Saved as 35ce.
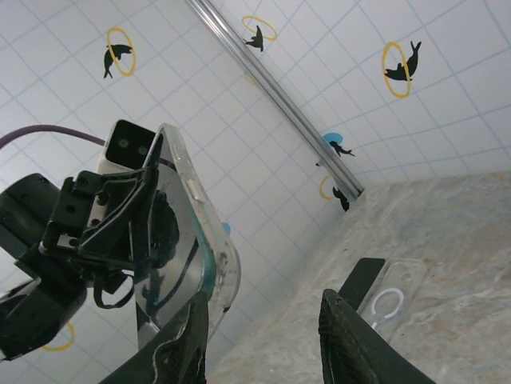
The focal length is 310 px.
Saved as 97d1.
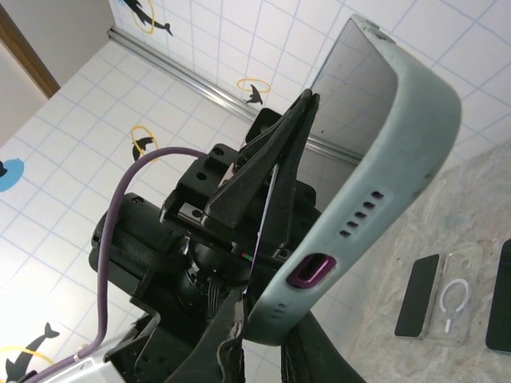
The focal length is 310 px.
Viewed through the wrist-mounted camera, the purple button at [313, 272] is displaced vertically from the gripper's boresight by 1.2 in up.
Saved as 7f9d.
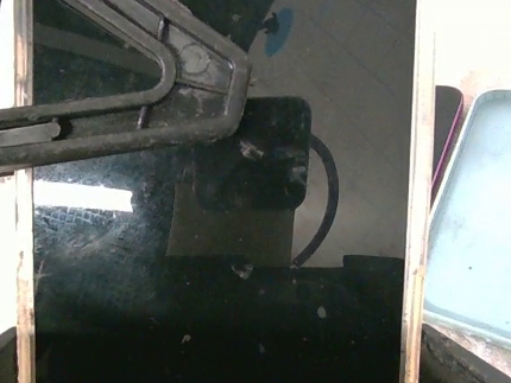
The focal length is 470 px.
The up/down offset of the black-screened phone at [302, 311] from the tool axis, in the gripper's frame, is 0.5 in up.
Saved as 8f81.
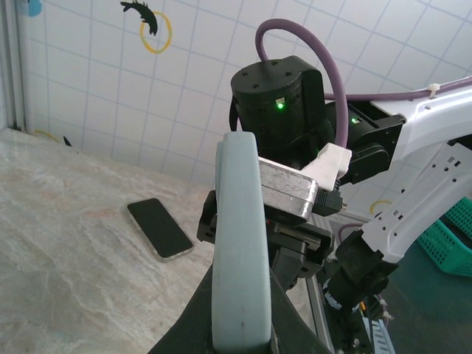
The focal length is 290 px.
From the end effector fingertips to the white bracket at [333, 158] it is 4.1 in.
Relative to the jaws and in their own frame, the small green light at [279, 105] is 1.3 in right, 0.8 in up and 5.9 in forward.
